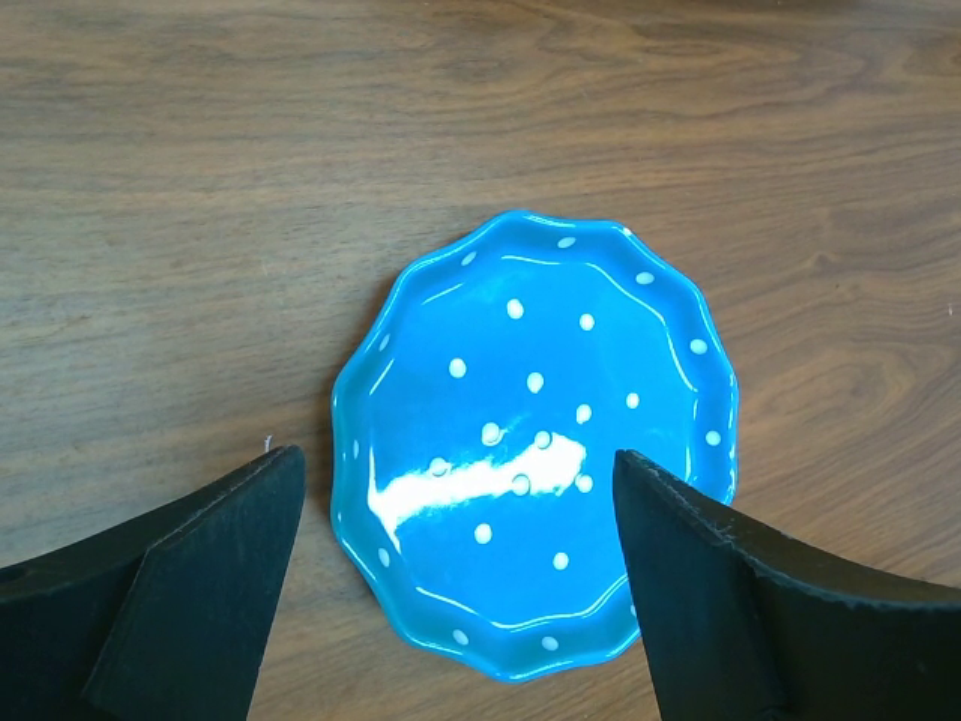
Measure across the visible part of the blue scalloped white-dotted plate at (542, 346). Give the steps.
Physical span ≈ 19.0 cm
Opposite edges: (398, 632), (655, 256)
Span in pixels = √((655 − 398)² + (632 − 256)²) = 455 px
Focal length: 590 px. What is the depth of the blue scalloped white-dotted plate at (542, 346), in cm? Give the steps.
Distance = focal length × physical span ÷ span in pixels = 590 × 19.0 ÷ 455 = 24.6 cm
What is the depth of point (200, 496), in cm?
10.5
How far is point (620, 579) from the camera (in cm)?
27.6
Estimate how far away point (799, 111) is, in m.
0.337
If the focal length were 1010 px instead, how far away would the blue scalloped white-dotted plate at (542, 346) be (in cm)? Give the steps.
Distance = focal length × physical span ÷ span in pixels = 1010 × 19.0 ÷ 455 = 42.2 cm
